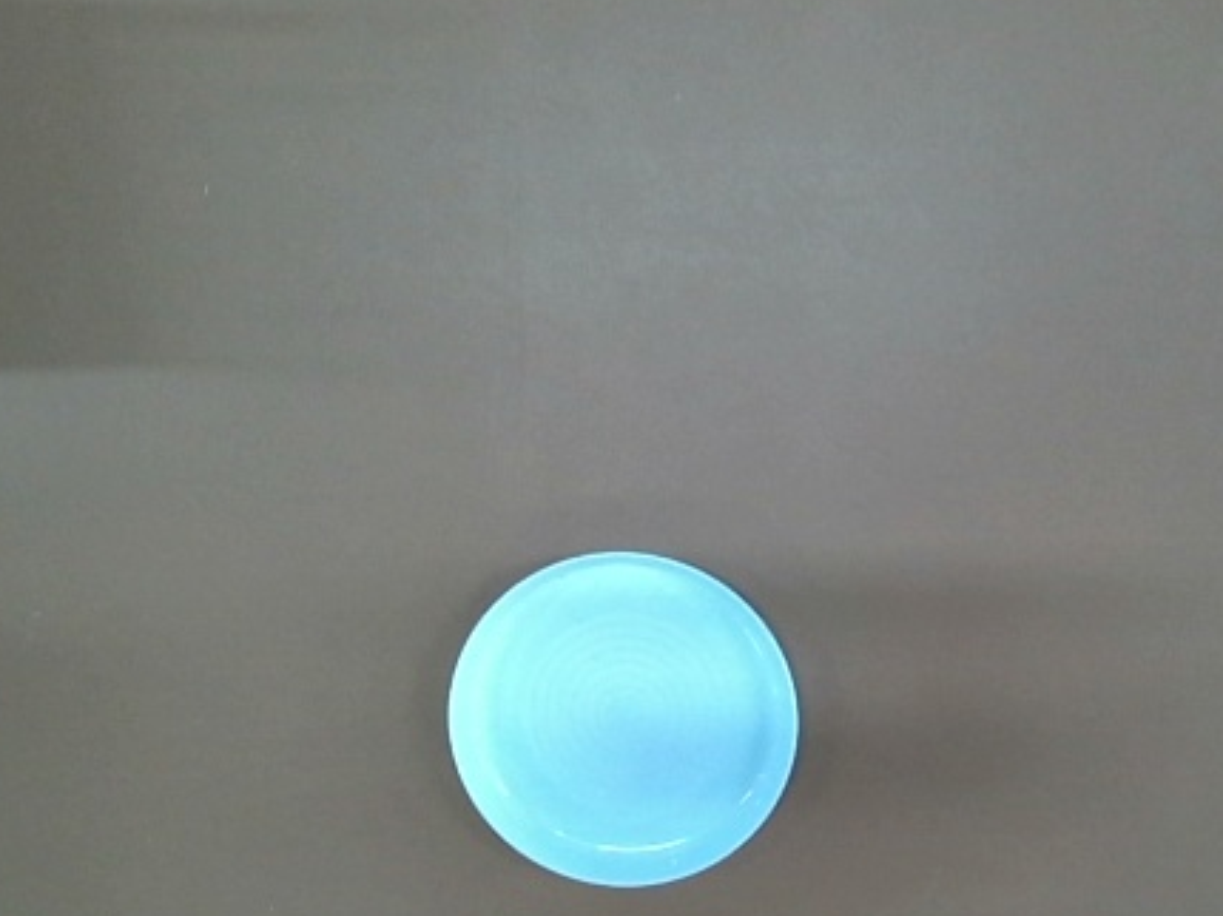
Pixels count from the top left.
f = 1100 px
How wide is the pale blue plate, so I know how far to open the claw? Report lengths in m. Leave out the unit.
Answer:
0.19
Give me the range from the camera to the pale blue plate. Report lengths in m. Leave out the unit.
Answer:
0.60
